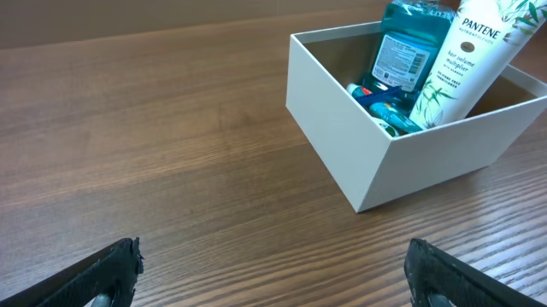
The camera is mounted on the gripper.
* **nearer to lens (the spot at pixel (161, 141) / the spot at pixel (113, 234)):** the spot at pixel (113, 234)
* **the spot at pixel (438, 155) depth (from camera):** 248 millimeters
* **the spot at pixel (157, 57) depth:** 477 millimeters
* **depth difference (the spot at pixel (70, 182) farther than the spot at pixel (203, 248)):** 46 millimeters
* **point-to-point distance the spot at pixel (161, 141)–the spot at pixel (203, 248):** 156 millimeters
